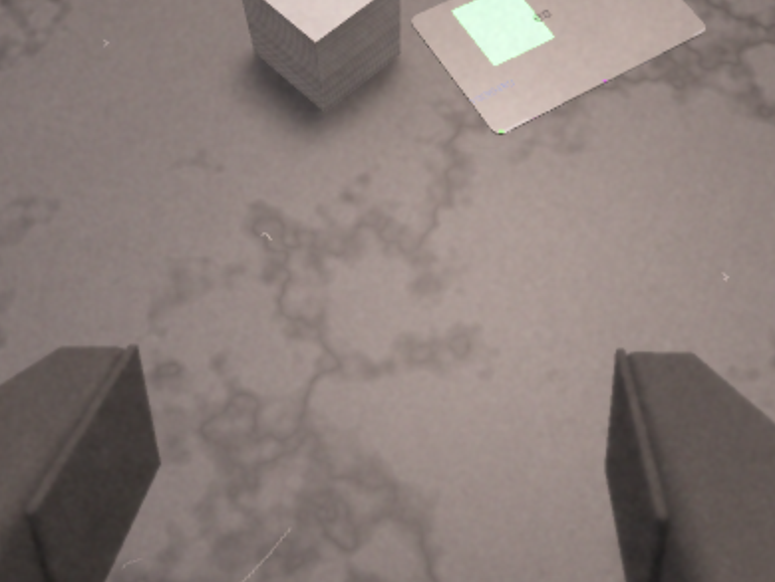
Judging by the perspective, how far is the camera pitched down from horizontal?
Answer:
Around 65 deg
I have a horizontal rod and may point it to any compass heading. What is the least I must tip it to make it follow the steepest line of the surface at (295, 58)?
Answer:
Around 90 deg
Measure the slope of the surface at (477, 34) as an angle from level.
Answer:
Around 0 deg
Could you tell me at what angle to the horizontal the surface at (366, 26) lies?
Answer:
Around 90 deg
